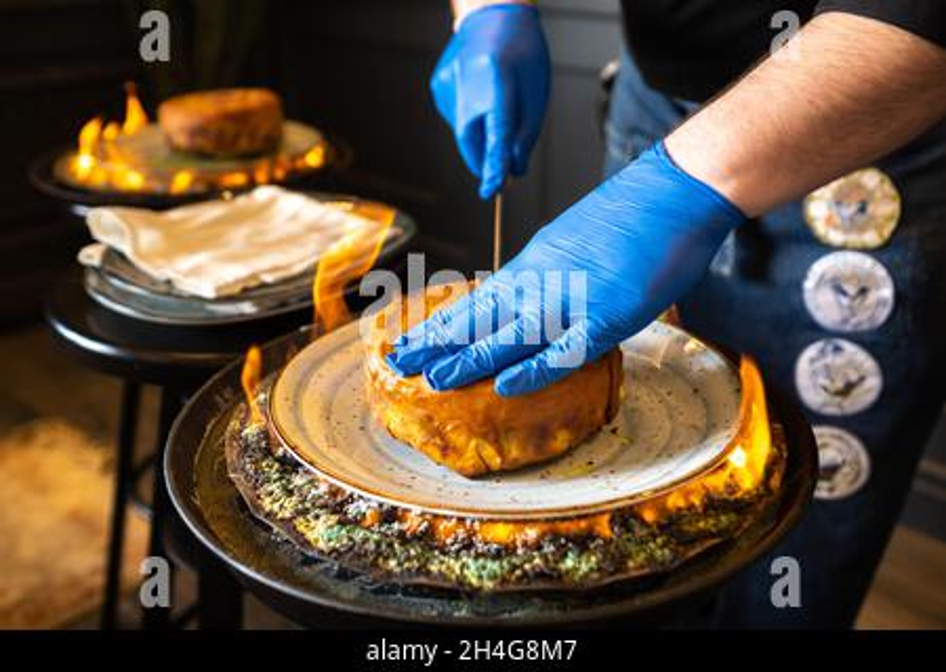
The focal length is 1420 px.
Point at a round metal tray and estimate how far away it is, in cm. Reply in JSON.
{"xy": [436, 607], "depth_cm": 74.0}
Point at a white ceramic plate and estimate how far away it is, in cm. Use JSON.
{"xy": [568, 484], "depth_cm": 81.4}
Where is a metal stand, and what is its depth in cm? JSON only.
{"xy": [120, 500], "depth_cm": 141.5}
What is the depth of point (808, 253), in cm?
122.3
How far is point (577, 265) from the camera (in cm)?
87.4
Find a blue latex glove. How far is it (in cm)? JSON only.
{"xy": [612, 261], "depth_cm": 86.1}
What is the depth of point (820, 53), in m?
0.84
